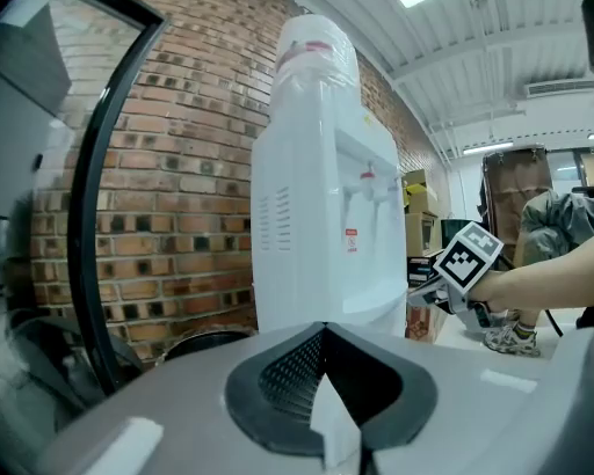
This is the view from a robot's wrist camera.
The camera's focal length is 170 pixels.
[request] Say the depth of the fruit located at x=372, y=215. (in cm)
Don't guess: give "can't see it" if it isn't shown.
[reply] can't see it
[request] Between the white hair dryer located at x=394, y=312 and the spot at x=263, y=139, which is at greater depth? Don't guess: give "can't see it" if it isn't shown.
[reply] can't see it
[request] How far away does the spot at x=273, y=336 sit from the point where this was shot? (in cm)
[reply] 9.1
